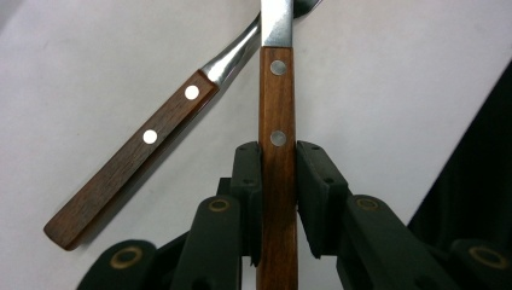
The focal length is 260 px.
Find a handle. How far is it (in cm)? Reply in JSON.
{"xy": [139, 152], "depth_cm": 11.6}
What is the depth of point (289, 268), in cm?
8.3
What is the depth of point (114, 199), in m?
0.116
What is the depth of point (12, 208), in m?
0.120
